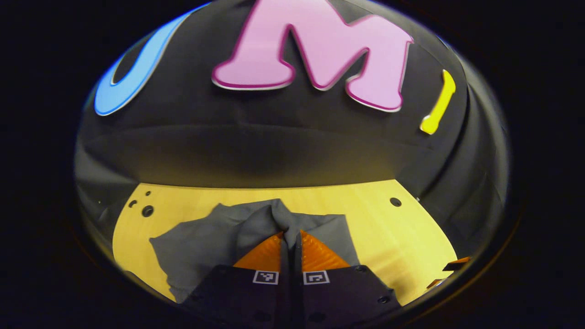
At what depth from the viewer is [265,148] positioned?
273 millimetres

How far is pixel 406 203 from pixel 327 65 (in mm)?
555

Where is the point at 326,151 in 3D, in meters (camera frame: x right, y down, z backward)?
(0.074, -0.039, -0.305)

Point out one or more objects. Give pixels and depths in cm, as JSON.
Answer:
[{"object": "grey garment", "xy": [206, 242], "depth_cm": 24.1}]

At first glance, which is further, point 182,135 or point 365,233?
point 365,233

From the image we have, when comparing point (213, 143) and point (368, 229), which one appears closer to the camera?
point (213, 143)

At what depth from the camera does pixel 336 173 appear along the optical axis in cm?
38.9

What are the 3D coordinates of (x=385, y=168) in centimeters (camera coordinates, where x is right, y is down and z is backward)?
(30.6, 0.1, -40.9)

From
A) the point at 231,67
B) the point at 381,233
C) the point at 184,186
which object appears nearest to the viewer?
the point at 231,67

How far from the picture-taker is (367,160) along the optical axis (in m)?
0.35

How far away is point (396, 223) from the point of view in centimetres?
33.2

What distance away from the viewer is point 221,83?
0.15m

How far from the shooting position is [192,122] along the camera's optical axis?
196 millimetres

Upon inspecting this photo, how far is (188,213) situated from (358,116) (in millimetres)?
482

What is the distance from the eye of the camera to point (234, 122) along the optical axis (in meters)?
0.21

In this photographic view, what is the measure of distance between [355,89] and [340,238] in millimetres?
345

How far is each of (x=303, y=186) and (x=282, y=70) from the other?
354mm

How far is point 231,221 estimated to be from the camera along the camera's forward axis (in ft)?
1.01
